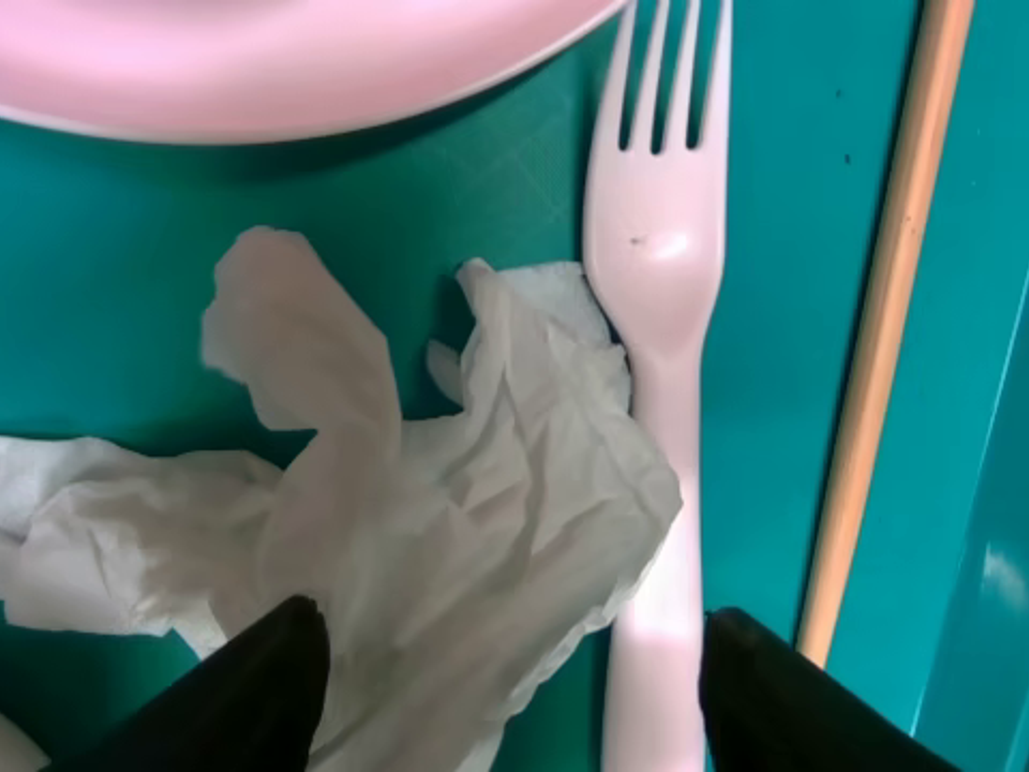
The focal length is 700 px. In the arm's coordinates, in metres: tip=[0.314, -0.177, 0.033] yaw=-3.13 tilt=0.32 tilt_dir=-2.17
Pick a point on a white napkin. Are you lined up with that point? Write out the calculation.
White napkin: pixel (464, 528)
Going straight down, the gripper lands at: (509, 635)
Gap right in the picture ≈ -0.005 m
Gap up in the picture ≈ 0.013 m
Picture right, in the arm's axes = (cos(yaw), sin(yaw)) = (cos(-3.13), sin(-3.13)) = (-1.000, -0.012)
Picture up, in the arm's axes = (-sin(yaw), cos(yaw)) = (0.012, -1.000)
Move = gap right × picture right + gap up × picture up = -0.005 × (-1.000, -0.012) + 0.013 × (0.012, -1.000) = (0.005, -0.013) m
Goal = tip + move = (0.314, -0.177) + (0.005, -0.013) = (0.319, -0.190) m
Distance to move = √(0.005² + (-0.013)²) = 0.014 m
Lined up (within 0.02 m)? 0.014 < 0.02, so yes
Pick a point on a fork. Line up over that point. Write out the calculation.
Fork: pixel (654, 191)
Going straight down, the gripper lands at: (509, 635)
Gap right in the picture ≈ 0.029 m
Gap up in the picture ≈ 0.062 m
Picture right, in the arm's axes = (cos(yaw), sin(yaw)) = (cos(-3.13), sin(-3.13)) = (-1.000, -0.012)
Picture up, in the arm's axes = (-sin(yaw), cos(yaw)) = (0.012, -1.000)
Move = gap right × picture right + gap up × picture up = 0.029 × (-1.000, -0.012) + 0.062 × (0.012, -1.000) = (-0.028, -0.062) m
Goal = tip + move = (0.314, -0.177) + (-0.028, -0.062) = (0.286, -0.239) m
Distance to move = √((-0.028)² + (-0.062)²) = 0.068 m
Already lined up (within 0.02 m)? 0.068 ≥ 0.02, so no
